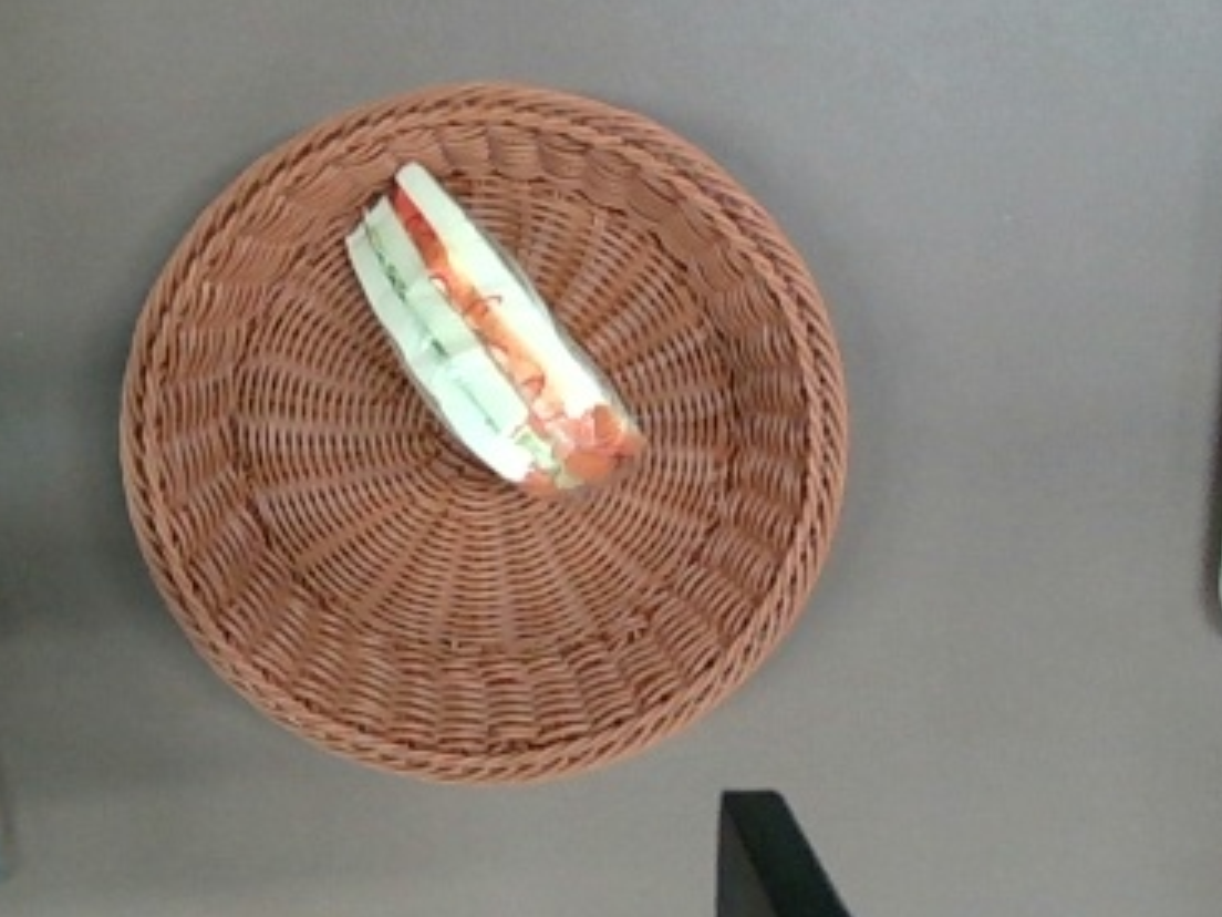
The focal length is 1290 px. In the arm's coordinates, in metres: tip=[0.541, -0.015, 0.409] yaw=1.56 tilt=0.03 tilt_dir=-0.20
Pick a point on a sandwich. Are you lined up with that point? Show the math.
Sandwich: pixel (493, 333)
Going straight down, the gripper lands at: (477, 358)
Offset right in the picture ~ 0.006 m
Offset up in the picture ~ 0.009 m
Picture right, in the arm's axes = (cos(yaw), sin(yaw)) = (cos(1.56), sin(1.56)) = (0.011, 1.000)
Picture up, in the arm's axes = (-sin(yaw), cos(yaw)) = (-1.000, 0.011)
Move = offset right * picture right + offset up * picture up = 0.006 * (0.011, 1.000) + 0.009 * (-1.000, 0.011) = (-0.009, 0.006) m
New position = tip + move = (0.541, -0.015) + (-0.009, 0.006) = (0.532, -0.009) m
Length of the move = sqrt((-0.009)**2 + 0.006**2) = 0.011 m
Lined up (within 0.02 m)? 0.011 < 0.02, so yes
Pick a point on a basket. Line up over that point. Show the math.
Basket: pixel (436, 666)
Going straight down, the gripper lands at: (477, 358)
Offset right in the picture ~ -0.024 m
Offset up in the picture ~ -0.158 m
Picture right, in the arm's axes = (cos(yaw), sin(yaw)) = (cos(1.56), sin(1.56)) = (0.011, 1.000)
Picture up, in the arm's axes = (-sin(yaw), cos(yaw)) = (-1.000, 0.011)
Move = offset right * picture right + offset up * picture up = -0.024 * (0.011, 1.000) + (-0.158) * (-1.000, 0.011) = (0.158, -0.026) m
New position = tip + move = (0.541, -0.015) + (0.158, -0.026) = (0.699, -0.041) m
Length of the move = sqrt(0.158**2 + (-0.026)**2) = 0.160 m
Already lined up (within 0.02 m)? 0.160 >= 0.02, so no
